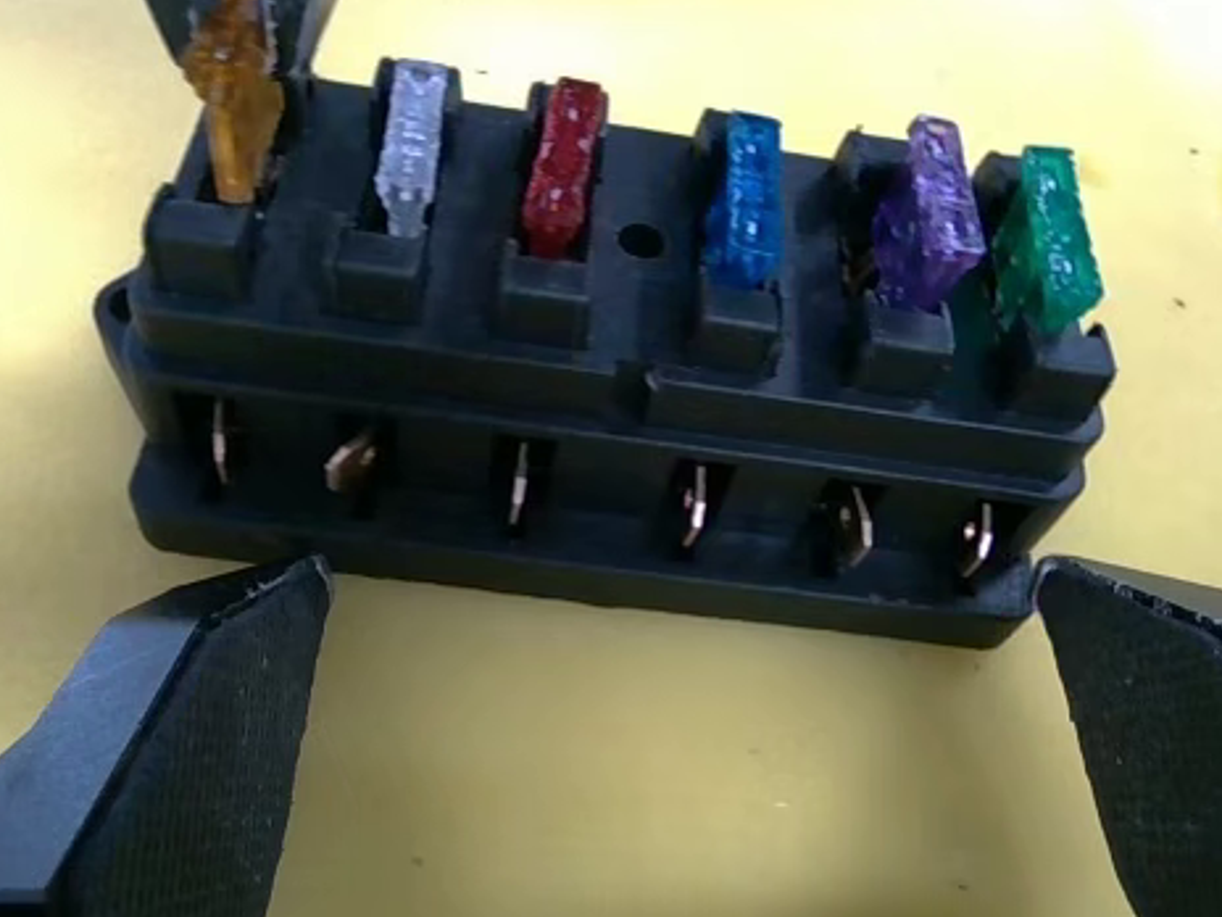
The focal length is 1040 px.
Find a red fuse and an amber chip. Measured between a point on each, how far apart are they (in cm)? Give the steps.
Red fuse: pixel (575, 109), depth ≈ 9.3 cm
Amber chip: pixel (225, 64), depth ≈ 8.7 cm
Offset across the image ≈ 3.0 cm
Depth offset = 9.3 - 8.7 = 0.6 cm
Distance = √(offset across the image² + depth offset²) = √(3.0² + 0.6²) = 3.1 cm
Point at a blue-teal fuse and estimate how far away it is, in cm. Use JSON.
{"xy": [746, 220], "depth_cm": 9.3}
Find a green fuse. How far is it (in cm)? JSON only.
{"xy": [1044, 254], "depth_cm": 9.5}
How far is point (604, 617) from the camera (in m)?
0.116
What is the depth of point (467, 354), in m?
0.093
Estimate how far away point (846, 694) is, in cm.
11.4
